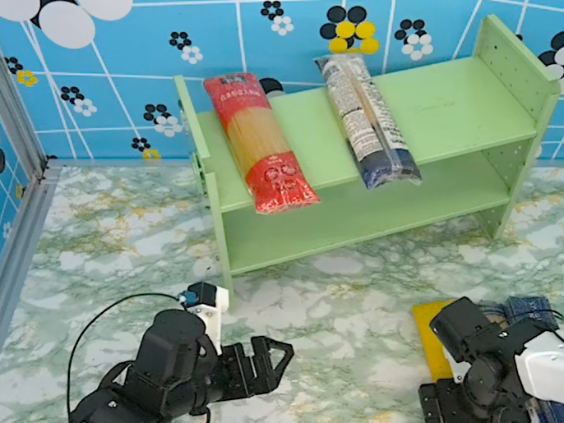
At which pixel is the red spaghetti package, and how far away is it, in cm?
(279, 179), 76.8 cm
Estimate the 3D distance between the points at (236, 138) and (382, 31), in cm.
38.0
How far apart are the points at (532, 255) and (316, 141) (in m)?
0.49
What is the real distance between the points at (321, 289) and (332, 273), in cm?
3.8
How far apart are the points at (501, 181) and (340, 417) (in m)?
0.47
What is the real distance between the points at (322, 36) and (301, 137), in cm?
27.4
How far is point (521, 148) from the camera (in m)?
0.91
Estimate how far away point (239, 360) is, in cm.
71.6
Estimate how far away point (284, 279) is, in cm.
105.2
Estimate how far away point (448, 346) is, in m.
0.77
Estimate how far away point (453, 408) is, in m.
0.81
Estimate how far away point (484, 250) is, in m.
1.09
